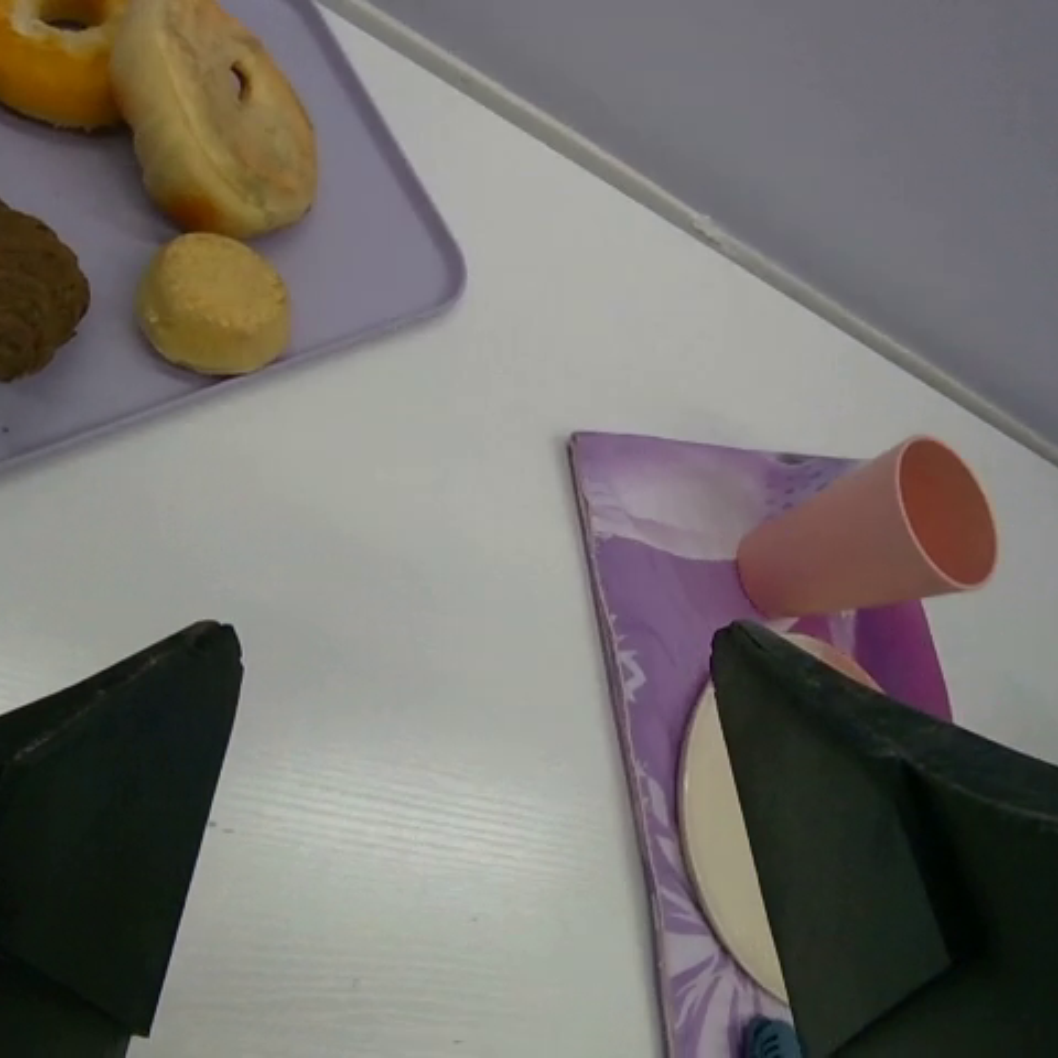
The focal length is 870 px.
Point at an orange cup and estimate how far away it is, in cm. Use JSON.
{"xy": [895, 530], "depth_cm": 43.2}
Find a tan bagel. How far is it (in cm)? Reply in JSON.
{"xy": [225, 142], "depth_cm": 36.7}
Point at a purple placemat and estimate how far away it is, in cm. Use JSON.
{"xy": [666, 505], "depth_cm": 51.2}
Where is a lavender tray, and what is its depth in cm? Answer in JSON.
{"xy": [373, 263], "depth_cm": 46.0}
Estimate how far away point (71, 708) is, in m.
0.101
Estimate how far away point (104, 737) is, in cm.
10.2
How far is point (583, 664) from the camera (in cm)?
45.4
